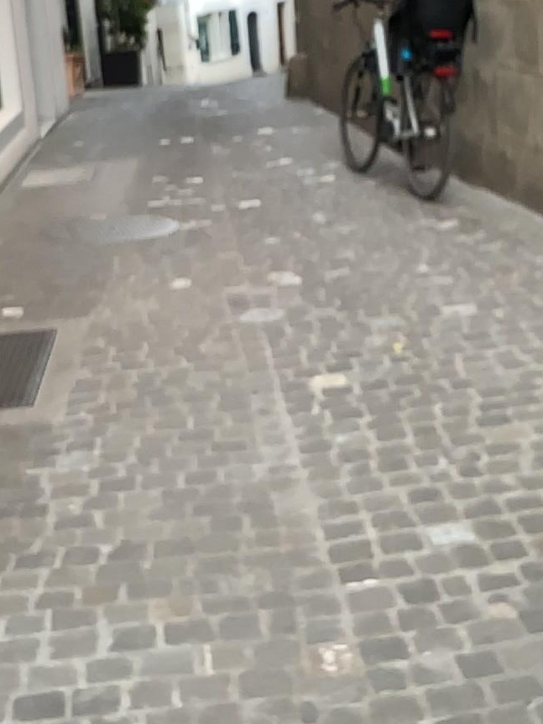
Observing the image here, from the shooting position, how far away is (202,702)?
2761 mm

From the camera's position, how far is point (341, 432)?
4.07 meters

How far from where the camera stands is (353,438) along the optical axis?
4.01 meters

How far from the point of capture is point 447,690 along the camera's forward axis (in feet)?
8.98

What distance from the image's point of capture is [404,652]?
288cm

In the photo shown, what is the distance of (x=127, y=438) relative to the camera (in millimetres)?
4168
